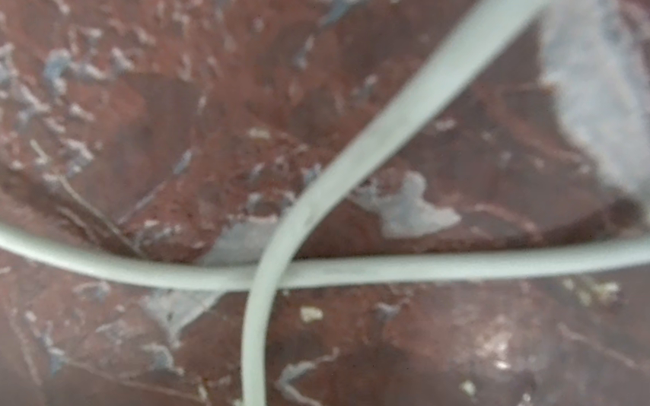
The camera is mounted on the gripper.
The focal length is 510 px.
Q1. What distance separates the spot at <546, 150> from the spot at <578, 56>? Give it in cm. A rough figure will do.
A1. 1 cm

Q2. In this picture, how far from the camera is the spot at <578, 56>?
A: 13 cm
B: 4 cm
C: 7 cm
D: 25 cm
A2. C

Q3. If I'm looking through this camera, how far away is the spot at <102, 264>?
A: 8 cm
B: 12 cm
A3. A

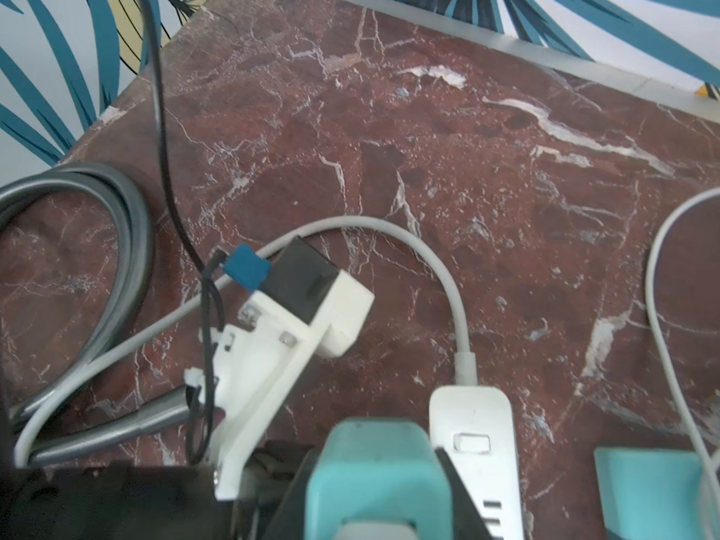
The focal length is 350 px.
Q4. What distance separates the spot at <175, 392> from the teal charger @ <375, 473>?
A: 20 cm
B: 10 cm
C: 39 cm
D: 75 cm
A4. A

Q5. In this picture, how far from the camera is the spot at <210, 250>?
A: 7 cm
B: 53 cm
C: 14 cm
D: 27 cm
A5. D

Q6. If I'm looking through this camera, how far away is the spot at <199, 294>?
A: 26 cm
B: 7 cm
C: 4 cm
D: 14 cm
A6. A

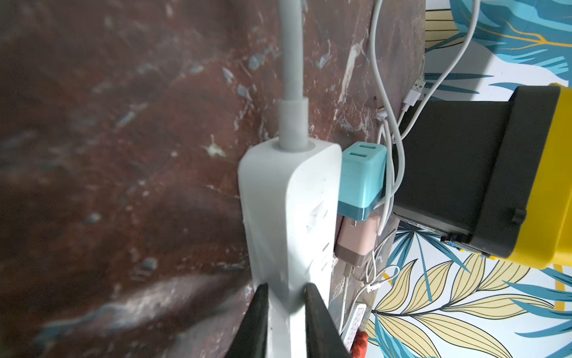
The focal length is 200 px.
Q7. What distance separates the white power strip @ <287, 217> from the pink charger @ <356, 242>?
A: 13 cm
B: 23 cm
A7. A

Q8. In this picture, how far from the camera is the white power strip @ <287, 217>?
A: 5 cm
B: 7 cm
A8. B

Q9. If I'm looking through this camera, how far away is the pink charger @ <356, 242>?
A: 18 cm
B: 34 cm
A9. A

